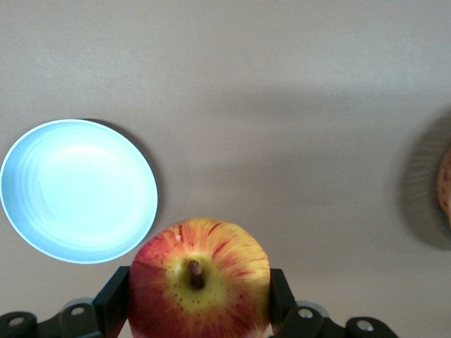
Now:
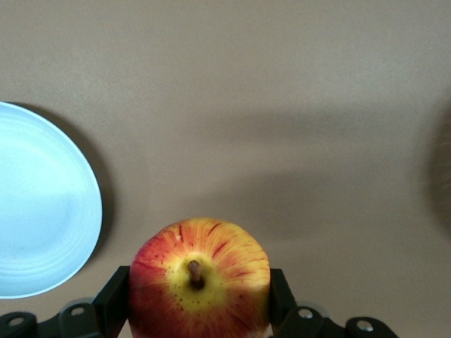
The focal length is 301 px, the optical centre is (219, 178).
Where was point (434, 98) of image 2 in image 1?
[409, 130]
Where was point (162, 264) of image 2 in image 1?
moved
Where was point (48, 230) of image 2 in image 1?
[112, 214]
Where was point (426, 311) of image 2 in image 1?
[391, 289]
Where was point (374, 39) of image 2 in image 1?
[366, 84]
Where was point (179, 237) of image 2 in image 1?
moved
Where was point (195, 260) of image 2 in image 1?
moved
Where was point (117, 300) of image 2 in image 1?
on the gripper
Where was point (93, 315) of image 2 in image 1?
on the gripper
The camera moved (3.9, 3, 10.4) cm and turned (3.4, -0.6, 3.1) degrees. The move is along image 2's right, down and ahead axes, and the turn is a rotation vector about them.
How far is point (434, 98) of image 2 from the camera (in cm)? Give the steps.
Same point in image 1: (409, 130)
Lens distortion: small
Corrected for the turn = (409, 130) rotated by (-3.4, 0.6, -3.1) degrees = (409, 138)
Disparity in y = 138 − 98 = 40 px
Pixels from centre = 138 − 178 = -40 px
Depth = (focal length × move down − pixels from centre × move ahead) / disparity = (301 × 3 − (-40) × 10.4) / 40 = (903 − (-416)) / 40 = 1319 / 40 = 33.0 cm
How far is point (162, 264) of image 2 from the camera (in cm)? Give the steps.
Same point in image 1: it moved, so can't triangulate
Estimated depth ≈ 12.8 cm
